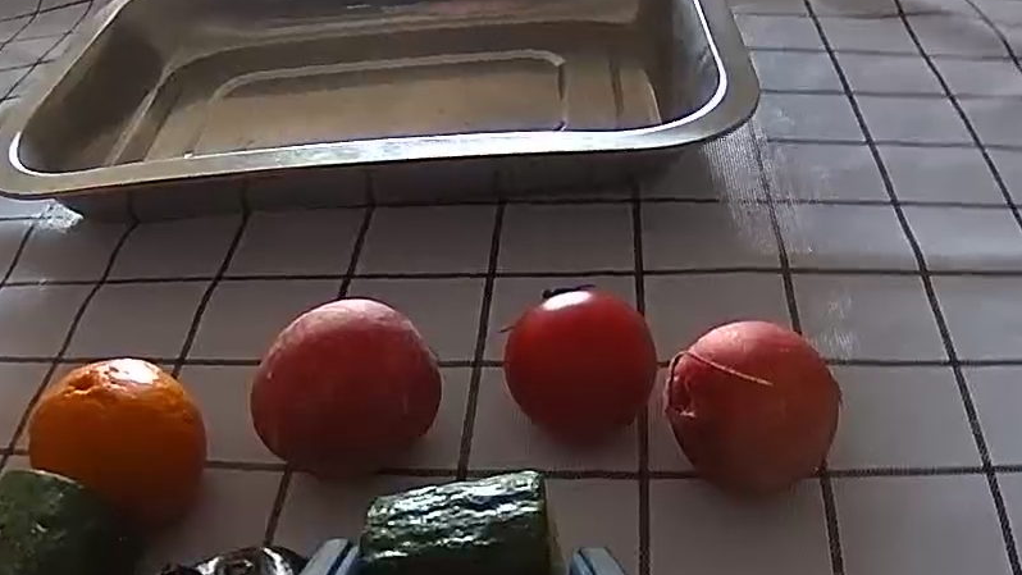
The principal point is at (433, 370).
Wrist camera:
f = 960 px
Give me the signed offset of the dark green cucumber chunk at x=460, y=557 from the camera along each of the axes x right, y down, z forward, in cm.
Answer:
(-0.3, 3.8, 15.8)
